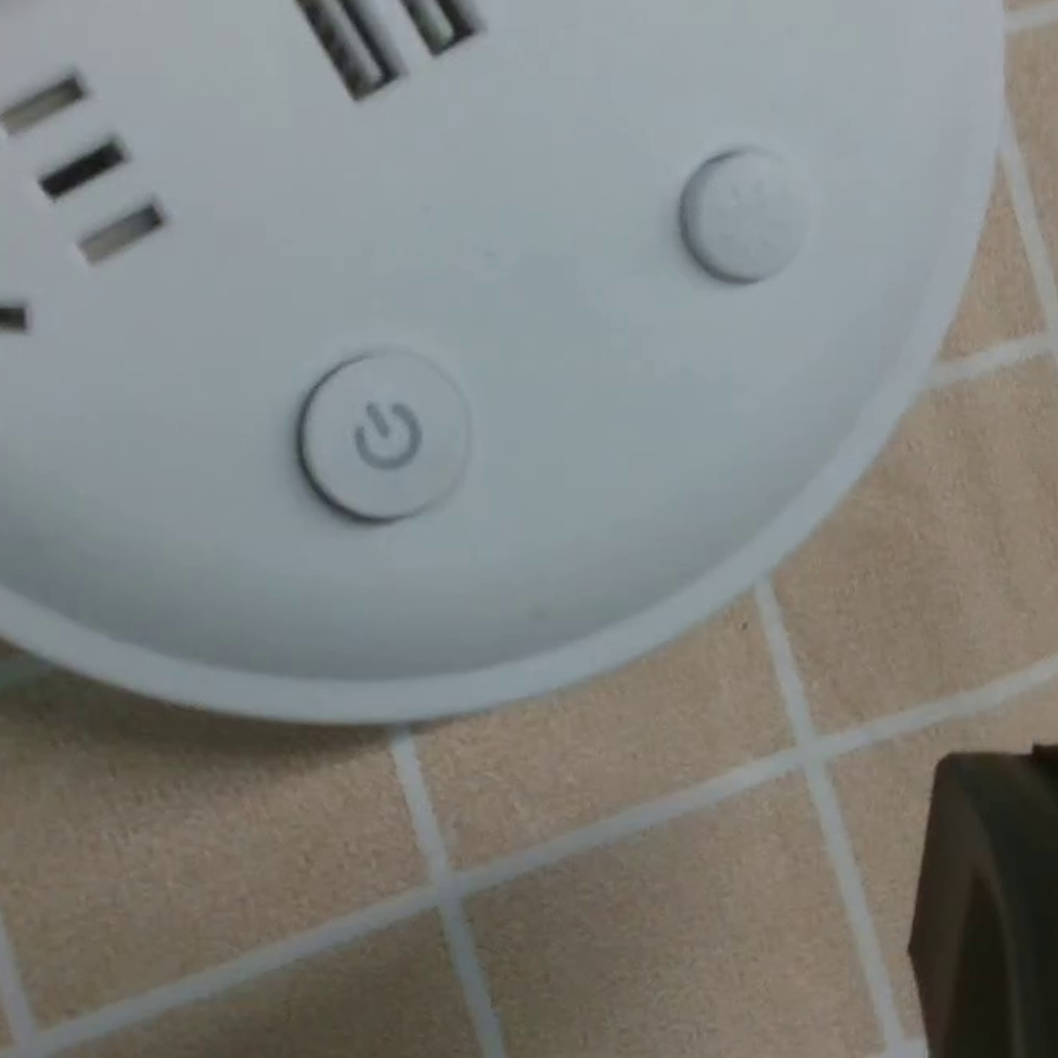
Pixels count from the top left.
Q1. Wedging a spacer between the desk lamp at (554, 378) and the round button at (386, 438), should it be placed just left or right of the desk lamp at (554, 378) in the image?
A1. left

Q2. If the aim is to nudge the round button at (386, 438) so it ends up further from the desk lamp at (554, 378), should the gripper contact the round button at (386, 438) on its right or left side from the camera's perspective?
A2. right

